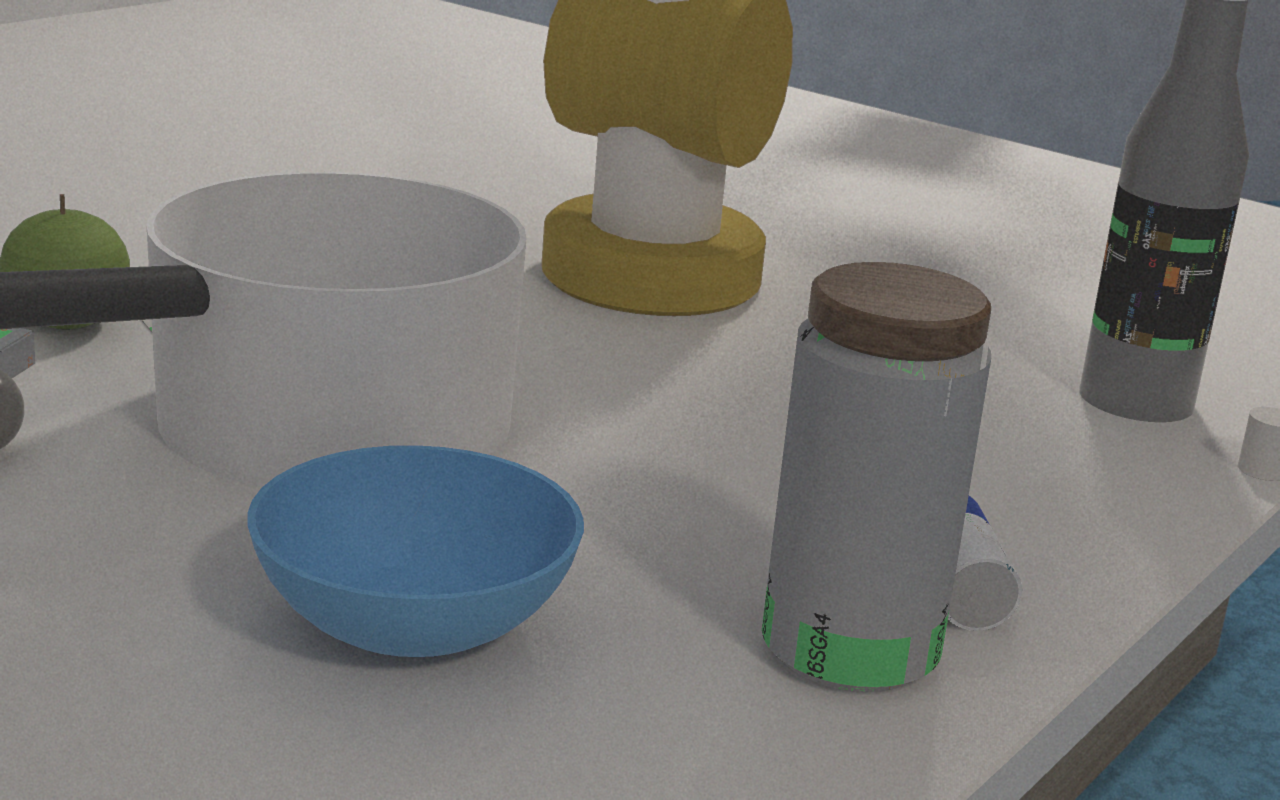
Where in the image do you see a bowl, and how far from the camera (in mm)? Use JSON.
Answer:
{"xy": [414, 545], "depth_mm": 750}

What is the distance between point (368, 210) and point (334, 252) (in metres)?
0.028

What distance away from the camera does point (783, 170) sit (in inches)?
52.56

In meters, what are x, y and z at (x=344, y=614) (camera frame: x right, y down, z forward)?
(-0.104, 0.075, 0.652)

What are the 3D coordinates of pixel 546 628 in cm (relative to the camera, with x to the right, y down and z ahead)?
(-3.6, 8.8, 71.8)

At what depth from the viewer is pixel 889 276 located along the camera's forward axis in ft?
2.212

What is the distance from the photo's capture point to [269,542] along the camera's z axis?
701mm

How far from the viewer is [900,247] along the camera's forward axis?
119.2 cm

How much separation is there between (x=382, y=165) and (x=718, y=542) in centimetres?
56.1

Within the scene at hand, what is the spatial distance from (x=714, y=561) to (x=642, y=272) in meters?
0.286

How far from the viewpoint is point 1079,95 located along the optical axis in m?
4.472

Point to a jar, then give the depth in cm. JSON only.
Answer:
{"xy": [876, 473], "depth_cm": 65.2}

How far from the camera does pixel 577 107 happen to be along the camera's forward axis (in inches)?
40.77

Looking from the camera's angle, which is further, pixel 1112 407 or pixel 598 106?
pixel 598 106

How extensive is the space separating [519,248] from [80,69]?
734mm

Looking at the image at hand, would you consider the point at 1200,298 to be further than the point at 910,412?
Yes

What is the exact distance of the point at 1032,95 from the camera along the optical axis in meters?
4.438

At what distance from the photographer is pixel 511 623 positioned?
0.674 metres

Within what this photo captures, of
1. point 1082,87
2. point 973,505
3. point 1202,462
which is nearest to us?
point 973,505
